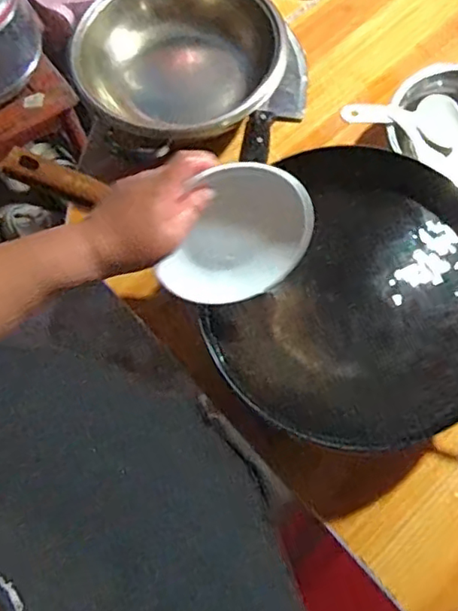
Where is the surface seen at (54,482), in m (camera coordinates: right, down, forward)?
(-0.175, 0.177, 0.604)

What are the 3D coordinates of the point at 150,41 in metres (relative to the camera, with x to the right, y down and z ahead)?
(-0.115, -0.384, 0.834)

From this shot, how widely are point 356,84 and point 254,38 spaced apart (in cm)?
15.8

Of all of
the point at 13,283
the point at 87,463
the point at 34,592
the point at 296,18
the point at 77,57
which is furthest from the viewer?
the point at 296,18

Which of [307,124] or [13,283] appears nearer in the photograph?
[13,283]

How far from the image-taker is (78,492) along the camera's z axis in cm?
60.0

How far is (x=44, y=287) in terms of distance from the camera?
18.77 inches

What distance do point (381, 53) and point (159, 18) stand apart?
0.326 m

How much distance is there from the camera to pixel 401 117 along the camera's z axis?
711mm

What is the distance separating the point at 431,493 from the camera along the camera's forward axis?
0.665 m

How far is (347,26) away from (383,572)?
2.416ft

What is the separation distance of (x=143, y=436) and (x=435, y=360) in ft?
1.058

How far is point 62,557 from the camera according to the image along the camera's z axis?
0.572 m

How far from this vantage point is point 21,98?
1153 mm

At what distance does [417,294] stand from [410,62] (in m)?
0.383

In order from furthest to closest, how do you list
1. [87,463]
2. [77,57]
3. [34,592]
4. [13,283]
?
[77,57]
[87,463]
[34,592]
[13,283]

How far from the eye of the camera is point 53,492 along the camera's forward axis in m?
0.599

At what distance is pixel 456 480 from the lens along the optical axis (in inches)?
26.32

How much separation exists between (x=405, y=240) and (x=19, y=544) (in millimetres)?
510

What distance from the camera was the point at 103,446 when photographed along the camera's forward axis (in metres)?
0.620

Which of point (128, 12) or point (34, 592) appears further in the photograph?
point (128, 12)

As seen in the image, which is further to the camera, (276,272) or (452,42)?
(452,42)

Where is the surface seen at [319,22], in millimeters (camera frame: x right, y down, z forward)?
(136, -425, 854)
